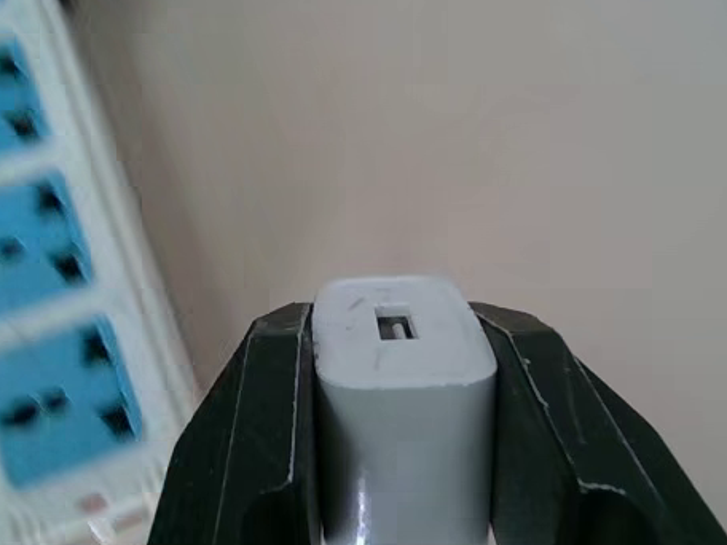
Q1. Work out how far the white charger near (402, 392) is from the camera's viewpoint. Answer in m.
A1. Close to 0.073 m.

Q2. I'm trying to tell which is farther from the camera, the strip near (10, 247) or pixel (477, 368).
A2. The strip near (10, 247), I'd say.

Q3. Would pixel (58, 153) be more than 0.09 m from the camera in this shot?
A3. Yep.

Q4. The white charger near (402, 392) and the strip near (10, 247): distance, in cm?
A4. Close to 12.6 cm.

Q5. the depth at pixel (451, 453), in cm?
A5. The camera is 7.6 cm from pixel (451, 453).

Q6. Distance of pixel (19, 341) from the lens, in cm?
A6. That's 14.9 cm.

